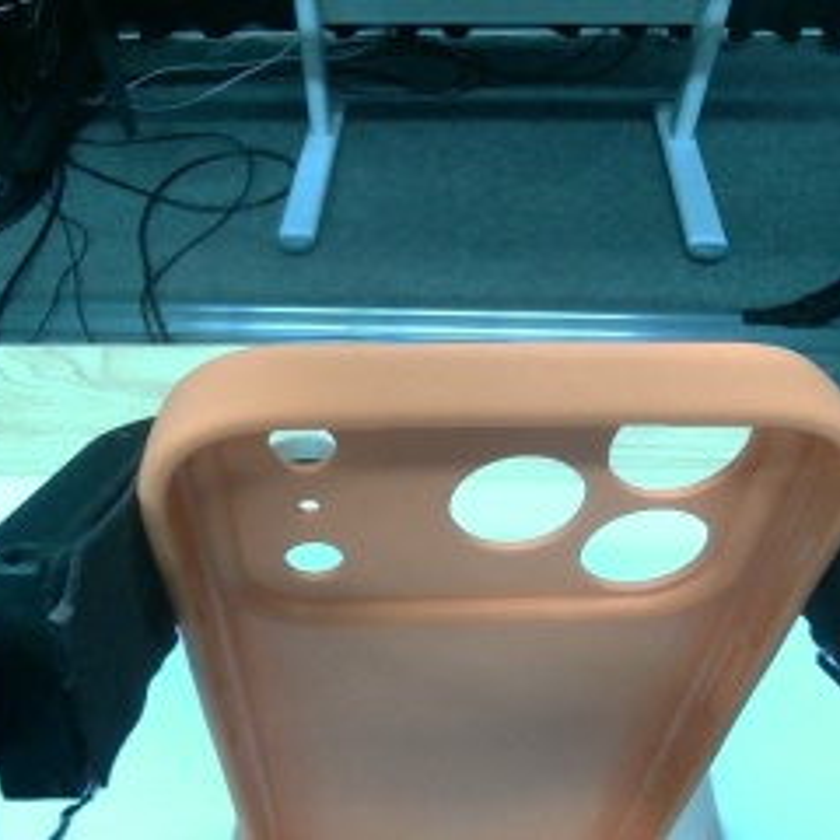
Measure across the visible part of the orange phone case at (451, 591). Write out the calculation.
Real size ≈ 6.9 cm
Edge pixels: (169, 591), (810, 591)
Size in pixels = 810 - 169 = 641 px
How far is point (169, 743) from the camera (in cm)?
24.7
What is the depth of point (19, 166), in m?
1.47
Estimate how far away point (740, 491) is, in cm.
8.3
